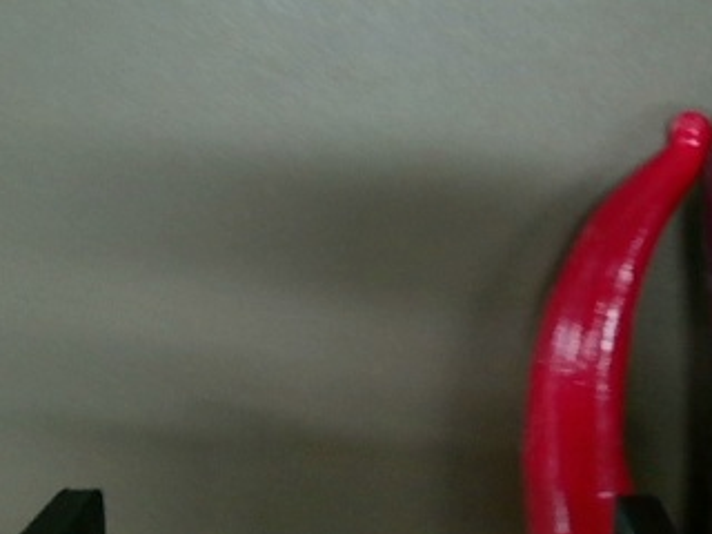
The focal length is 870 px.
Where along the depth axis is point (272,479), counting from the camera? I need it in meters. 0.230 meters
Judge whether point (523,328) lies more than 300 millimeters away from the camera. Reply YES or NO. NO
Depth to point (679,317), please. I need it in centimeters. 21.8 centimeters
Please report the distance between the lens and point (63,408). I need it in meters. 0.228 meters
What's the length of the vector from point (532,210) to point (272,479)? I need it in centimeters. 9.6 centimeters
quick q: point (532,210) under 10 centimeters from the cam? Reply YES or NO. NO
